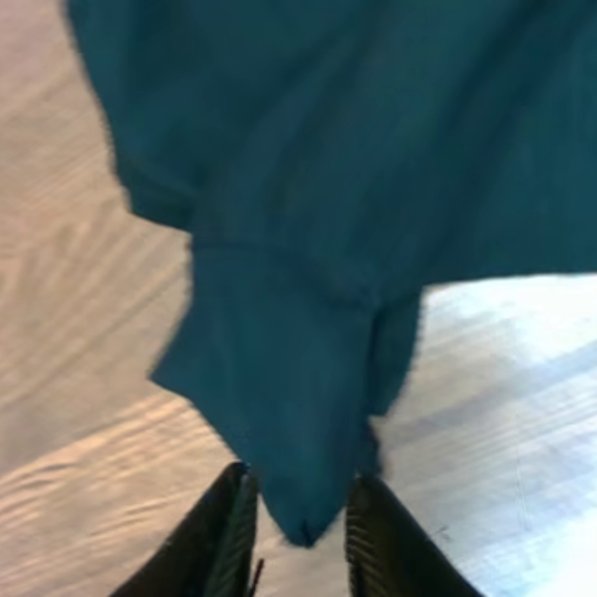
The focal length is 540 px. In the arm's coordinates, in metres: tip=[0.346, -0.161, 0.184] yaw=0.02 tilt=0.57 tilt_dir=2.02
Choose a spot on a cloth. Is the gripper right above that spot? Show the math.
Cloth: at (387, 146)
Where the gripper would land: (395, 387)
Gap right in the picture ≈ -0.002 m
Gap up in the picture ≈ 0.118 m
Picture right, in the arm's axes = (cos(yaw), sin(yaw)) = (cos(0.02), sin(0.02)) = (1.000, 0.020)
Picture up, in the arm's axes = (-sin(yaw), cos(yaw)) = (-0.020, 1.000)
Move = gap right × picture right + gap up × picture up = -0.002 × (1.000, 0.020) + 0.118 × (-0.020, 1.000) = (-0.004, 0.118) m
Target = tip + move = (0.346, -0.161) + (-0.004, 0.118) = (0.342, -0.043) m
Length of the move = √((-0.004)² + 0.118²) = 0.118 m
Lined up (within 0.02 m)? 0.118 ≥ 0.02, so no
